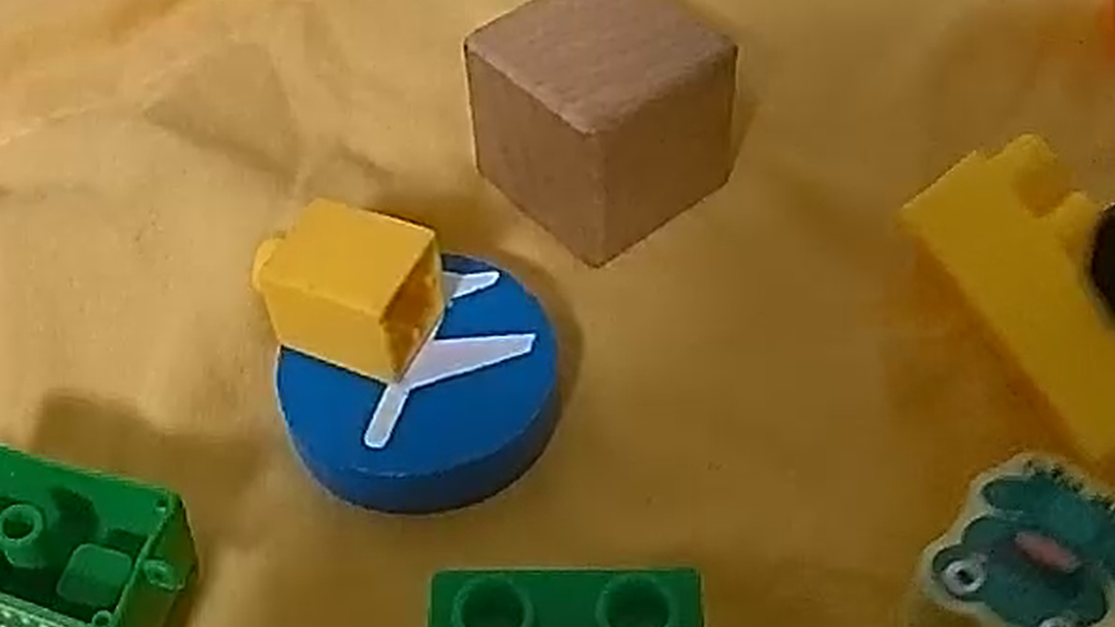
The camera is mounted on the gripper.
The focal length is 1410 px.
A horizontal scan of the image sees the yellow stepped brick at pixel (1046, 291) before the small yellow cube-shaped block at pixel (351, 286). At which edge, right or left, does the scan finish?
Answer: left
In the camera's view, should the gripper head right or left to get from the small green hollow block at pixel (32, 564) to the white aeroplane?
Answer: right
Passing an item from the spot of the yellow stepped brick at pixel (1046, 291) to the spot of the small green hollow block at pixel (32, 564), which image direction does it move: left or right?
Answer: left
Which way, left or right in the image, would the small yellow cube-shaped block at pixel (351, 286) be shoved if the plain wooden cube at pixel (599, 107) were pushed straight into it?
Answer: left
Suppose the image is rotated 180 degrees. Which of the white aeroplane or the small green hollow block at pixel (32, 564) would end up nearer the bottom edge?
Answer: the white aeroplane
